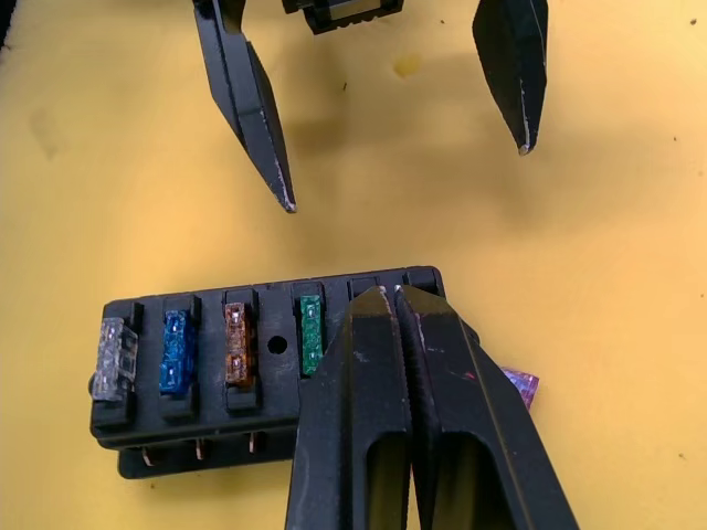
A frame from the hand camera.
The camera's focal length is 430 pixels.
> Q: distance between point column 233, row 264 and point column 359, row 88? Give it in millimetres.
89 mm
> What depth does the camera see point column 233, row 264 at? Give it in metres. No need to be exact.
0.15 m
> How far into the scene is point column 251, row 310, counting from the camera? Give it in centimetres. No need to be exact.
11 cm
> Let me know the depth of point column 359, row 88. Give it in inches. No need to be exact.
7 in
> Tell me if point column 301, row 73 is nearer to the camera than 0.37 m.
yes
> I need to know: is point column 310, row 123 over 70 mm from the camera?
yes
